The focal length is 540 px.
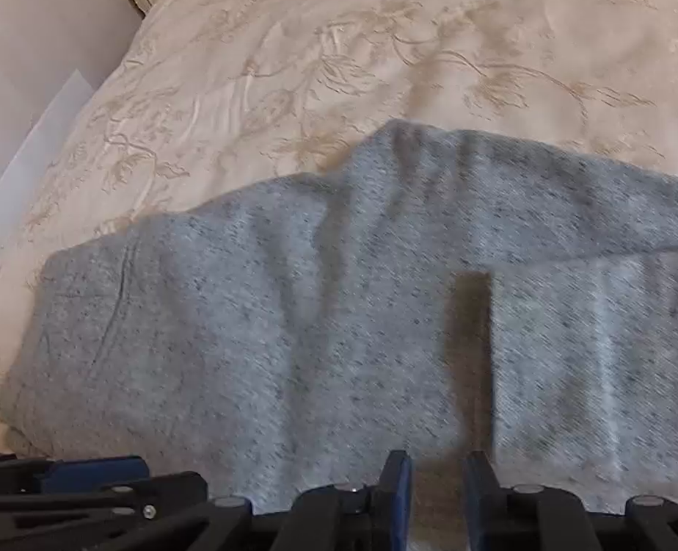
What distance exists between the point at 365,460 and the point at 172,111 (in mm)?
411

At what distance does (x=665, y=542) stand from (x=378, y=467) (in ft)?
0.607

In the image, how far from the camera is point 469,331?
254mm

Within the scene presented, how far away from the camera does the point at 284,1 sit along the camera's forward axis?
22.50 inches

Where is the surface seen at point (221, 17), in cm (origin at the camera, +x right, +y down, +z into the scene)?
(-16.1, -32.8, 63.2)

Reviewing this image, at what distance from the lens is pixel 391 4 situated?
463 mm

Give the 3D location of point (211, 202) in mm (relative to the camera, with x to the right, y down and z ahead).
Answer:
(-88, -50, 365)

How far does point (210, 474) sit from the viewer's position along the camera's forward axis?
0.265 meters

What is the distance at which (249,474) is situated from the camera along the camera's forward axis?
0.258 meters

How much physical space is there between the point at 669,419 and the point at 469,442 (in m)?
0.090

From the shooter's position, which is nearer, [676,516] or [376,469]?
[676,516]

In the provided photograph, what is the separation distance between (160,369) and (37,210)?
35.8cm

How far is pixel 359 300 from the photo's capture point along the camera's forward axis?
0.285 m

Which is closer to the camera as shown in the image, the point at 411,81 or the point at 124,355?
the point at 124,355

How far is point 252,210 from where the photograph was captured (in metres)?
0.339

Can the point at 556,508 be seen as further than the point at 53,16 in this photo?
No

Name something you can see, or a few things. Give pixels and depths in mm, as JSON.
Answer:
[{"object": "pants", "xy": [348, 348], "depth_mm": 274}]

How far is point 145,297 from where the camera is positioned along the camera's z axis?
34.7 cm
